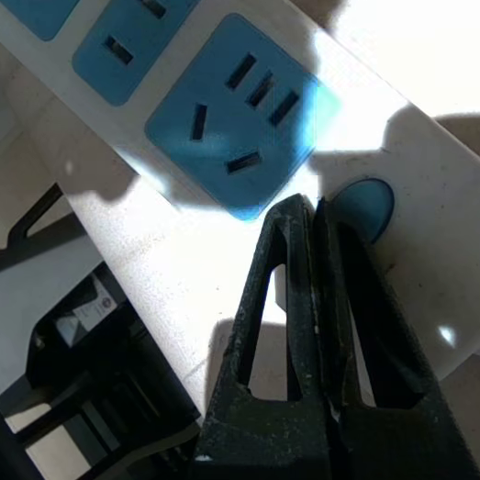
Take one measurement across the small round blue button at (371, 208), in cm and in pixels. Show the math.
Physical size ≈ 1.2 cm
Opposite edges: (348, 186), (388, 224)
Size in pixels = sqrt((388 - 348)^2 + (224 - 186)^2) = 55 px
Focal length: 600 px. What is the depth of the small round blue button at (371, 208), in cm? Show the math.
Depth = focal length * physical size / size in pixels = 600 * 1.2 / 55 = 13.1 cm
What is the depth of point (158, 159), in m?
0.15
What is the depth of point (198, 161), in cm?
14.2
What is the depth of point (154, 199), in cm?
18.9
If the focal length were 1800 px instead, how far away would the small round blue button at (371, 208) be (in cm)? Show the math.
Depth = focal length * physical size / size in pixels = 1800 * 1.2 / 55 = 39.3 cm
